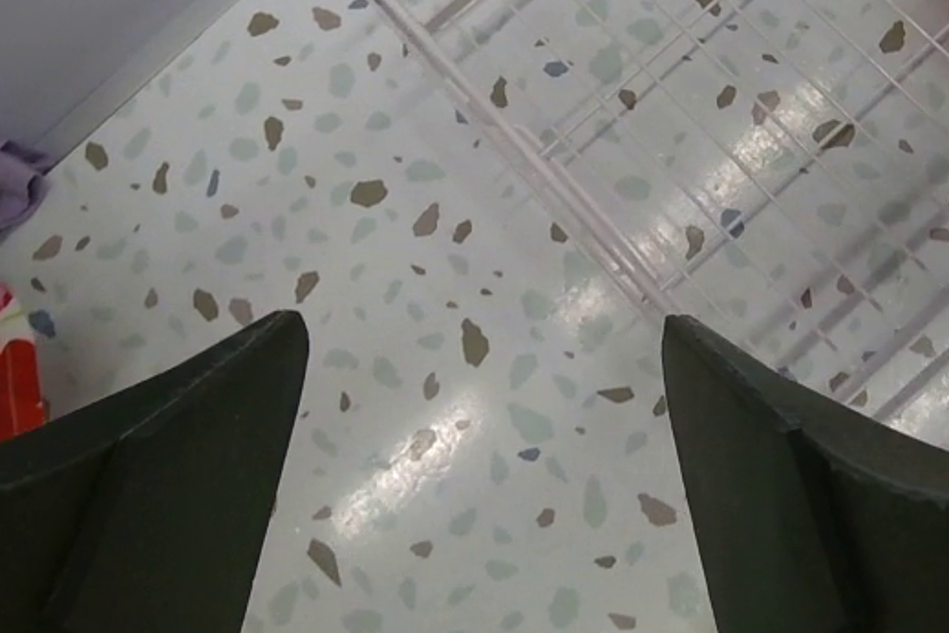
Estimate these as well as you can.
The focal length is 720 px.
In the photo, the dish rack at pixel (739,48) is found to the right of the gripper.
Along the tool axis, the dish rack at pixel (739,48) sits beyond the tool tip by 242mm.
